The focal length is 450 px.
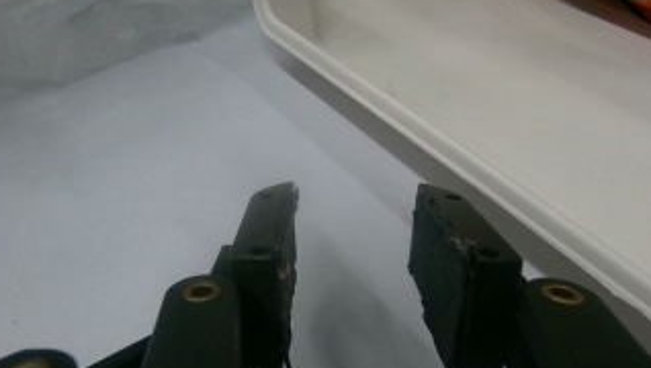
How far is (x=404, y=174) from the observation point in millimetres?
157

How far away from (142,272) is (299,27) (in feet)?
0.395

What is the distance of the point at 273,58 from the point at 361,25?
45 mm

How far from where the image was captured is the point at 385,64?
0.635ft

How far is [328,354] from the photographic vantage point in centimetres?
11.8

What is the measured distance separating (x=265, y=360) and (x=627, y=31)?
8.56 inches

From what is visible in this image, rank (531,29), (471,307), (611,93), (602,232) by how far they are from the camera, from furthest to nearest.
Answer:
(531,29) > (611,93) > (602,232) > (471,307)

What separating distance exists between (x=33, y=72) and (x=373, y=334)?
19.1 cm

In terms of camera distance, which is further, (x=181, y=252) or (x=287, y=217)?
(x=181, y=252)

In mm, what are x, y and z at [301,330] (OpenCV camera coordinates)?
(-7, 41, 122)

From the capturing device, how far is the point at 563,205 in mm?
144

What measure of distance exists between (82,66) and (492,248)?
19.9 centimetres

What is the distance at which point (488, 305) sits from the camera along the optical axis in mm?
73

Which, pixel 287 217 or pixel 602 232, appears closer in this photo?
pixel 287 217

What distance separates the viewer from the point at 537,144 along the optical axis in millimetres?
162

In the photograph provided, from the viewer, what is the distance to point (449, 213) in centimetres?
8.7

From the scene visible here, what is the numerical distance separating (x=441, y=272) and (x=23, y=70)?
8.31 inches

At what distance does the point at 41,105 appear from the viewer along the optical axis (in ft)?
0.614

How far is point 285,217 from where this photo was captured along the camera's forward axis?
88mm

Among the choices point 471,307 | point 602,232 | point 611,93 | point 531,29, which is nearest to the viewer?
point 471,307

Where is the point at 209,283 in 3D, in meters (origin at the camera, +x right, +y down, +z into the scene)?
(-0.019, 0.016, 0.072)

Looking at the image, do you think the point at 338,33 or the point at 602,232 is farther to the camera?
the point at 338,33

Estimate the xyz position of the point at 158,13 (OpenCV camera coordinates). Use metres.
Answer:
(-0.084, -0.086, 0.223)
